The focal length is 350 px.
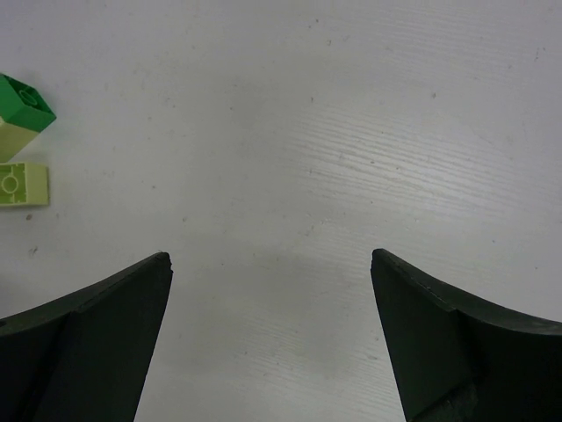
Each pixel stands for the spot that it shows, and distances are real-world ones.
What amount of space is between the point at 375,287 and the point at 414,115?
0.156 meters

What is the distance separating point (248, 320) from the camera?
0.845 feet

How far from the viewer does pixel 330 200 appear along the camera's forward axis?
25.3cm

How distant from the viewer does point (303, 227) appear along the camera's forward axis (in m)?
0.255

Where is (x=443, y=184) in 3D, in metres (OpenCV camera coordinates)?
(0.115, -0.021, 0.246)

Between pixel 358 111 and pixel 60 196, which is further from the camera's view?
pixel 60 196

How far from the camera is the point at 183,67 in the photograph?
264 millimetres

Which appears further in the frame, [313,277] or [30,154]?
[30,154]

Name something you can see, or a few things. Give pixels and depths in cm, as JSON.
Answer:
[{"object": "lime brick", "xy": [22, 185], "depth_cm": 25.3}]

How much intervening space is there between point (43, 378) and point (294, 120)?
220mm

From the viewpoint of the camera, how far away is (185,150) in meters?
0.263

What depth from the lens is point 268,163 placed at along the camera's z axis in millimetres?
258

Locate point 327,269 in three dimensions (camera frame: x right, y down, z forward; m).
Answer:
(0.032, 0.041, 0.253)

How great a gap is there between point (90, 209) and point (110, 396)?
208 mm

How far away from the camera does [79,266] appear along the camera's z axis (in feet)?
0.887

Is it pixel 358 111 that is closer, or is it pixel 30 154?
pixel 358 111

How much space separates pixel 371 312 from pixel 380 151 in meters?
0.116

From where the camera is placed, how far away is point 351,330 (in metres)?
0.251
